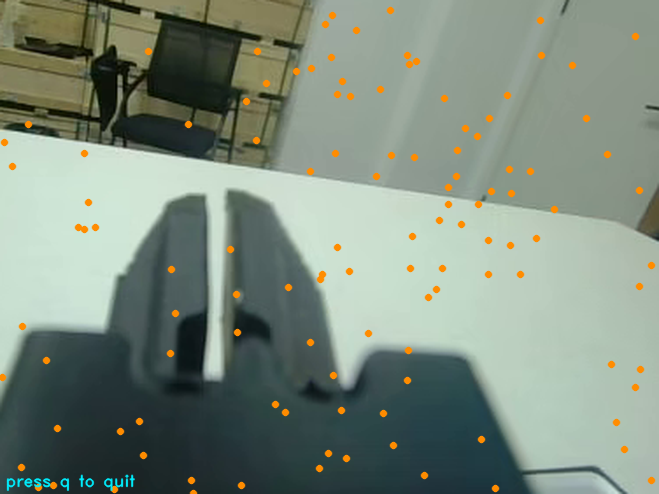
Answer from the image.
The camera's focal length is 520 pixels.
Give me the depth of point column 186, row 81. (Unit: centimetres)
224
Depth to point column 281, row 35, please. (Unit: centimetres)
260
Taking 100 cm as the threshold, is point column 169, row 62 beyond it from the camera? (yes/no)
yes
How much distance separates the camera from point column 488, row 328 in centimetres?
41
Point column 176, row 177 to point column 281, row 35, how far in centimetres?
229
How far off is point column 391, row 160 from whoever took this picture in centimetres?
290
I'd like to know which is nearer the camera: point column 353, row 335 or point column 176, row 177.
point column 353, row 335
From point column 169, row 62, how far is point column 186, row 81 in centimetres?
11
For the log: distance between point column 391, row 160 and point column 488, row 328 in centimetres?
255
